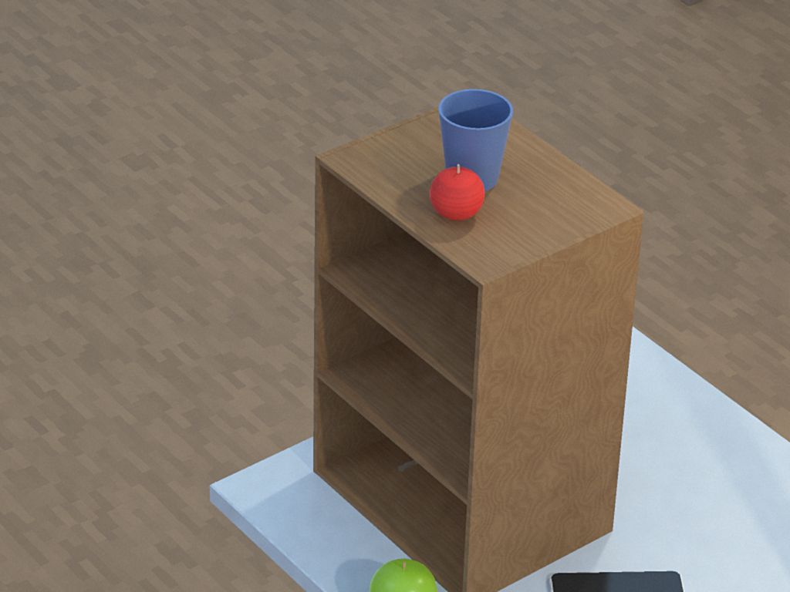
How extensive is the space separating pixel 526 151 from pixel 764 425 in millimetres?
586

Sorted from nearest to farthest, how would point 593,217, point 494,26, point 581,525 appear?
point 593,217, point 581,525, point 494,26

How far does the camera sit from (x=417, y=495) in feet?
10.788

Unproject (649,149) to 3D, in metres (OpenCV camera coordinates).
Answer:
(0.488, -0.281, 5.123)

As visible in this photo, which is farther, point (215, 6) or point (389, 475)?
point (215, 6)

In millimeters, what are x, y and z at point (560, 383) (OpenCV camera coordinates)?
(188, 99, 3033)

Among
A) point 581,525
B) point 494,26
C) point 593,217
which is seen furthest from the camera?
point 494,26

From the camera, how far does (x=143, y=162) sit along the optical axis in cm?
504.9

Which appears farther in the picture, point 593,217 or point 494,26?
point 494,26

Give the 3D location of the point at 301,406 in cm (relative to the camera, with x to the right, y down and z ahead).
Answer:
(-15.7, 18.6, 447.8)

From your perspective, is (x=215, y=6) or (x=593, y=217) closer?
(x=593, y=217)

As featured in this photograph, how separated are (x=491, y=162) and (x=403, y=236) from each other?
0.254 meters

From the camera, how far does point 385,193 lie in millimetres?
2990

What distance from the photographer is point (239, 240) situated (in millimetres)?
4855

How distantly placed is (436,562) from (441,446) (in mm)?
158

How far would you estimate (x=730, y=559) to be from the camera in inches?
126.73

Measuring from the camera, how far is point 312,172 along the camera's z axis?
16.520ft

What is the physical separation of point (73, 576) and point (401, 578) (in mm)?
1178

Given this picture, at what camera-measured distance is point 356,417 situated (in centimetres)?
331.8

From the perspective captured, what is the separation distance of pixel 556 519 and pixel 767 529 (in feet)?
0.924

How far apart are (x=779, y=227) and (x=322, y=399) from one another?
186.5cm

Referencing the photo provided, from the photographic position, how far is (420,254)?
316.2 cm

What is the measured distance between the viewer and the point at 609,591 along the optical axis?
10.357 ft
